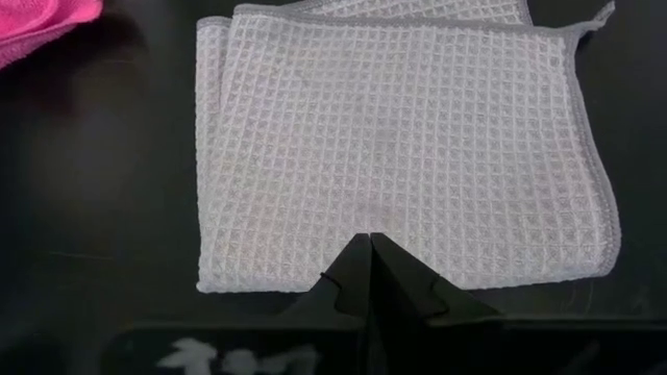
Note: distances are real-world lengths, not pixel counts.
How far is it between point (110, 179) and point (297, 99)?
12.4 centimetres

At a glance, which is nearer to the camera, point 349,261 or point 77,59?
point 349,261

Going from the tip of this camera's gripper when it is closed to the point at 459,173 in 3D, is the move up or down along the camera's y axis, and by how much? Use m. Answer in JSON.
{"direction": "up", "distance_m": 0.028}

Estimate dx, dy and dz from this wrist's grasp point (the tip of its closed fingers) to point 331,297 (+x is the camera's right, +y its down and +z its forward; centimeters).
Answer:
(-1.1, 0.2, -4.5)

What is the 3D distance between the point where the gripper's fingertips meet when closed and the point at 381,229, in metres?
0.069

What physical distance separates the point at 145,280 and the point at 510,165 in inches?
8.18

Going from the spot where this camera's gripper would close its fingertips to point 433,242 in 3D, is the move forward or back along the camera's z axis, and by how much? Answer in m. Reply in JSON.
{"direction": "forward", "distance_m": 0.064}

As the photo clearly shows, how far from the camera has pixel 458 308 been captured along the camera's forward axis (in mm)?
60

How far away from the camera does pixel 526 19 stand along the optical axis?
206mm

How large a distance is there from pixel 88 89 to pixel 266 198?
0.154 metres

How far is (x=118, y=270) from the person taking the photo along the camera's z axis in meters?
0.187

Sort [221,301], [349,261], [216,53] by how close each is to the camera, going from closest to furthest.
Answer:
[349,261] → [221,301] → [216,53]

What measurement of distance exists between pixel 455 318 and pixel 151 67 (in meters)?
0.247

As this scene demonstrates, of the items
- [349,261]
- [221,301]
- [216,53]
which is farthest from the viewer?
[216,53]

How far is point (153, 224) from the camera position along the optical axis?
19.3 cm

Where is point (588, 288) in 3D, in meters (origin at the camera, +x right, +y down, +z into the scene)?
(0.121, 0.046, 0.159)

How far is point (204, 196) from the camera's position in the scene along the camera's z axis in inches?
7.65

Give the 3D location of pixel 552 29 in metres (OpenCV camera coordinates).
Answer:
(0.132, -0.097, 0.202)

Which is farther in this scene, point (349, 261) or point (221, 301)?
point (221, 301)

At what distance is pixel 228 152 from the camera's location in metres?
0.200

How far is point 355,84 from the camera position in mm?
205

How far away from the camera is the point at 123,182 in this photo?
203 mm

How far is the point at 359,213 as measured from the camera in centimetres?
18.1

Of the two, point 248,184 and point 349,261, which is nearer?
point 349,261

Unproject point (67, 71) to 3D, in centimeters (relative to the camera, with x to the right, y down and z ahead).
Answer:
(-18.7, -8.4, 23.4)

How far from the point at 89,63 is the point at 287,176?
0.171m

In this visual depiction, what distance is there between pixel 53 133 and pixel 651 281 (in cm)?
34.9
